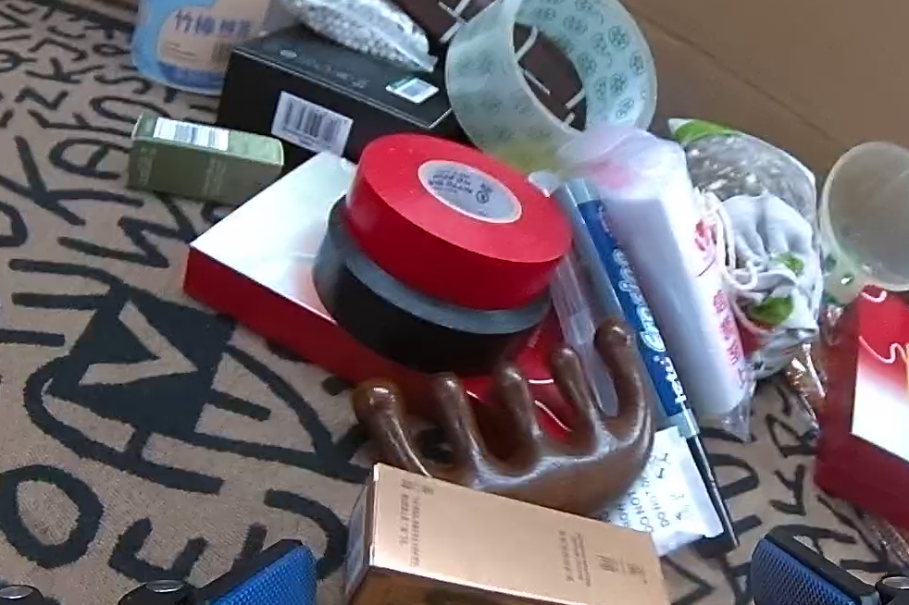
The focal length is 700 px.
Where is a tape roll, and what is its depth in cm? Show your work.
Location: (449, 219)
Edge pixels: (356, 174), (552, 272)
Apparent size = √((552 − 356)² + (272 − 174)²) = 219 px
True size ≈ 6.7 cm
Distance = focal length × true size ÷ apparent size = 700 × 6.7 ÷ 219 = 21.4 cm
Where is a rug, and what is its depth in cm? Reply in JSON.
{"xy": [1, 395], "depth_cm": 14.4}
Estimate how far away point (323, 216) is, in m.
0.241
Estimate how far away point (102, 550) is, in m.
0.134
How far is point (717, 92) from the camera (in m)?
0.392
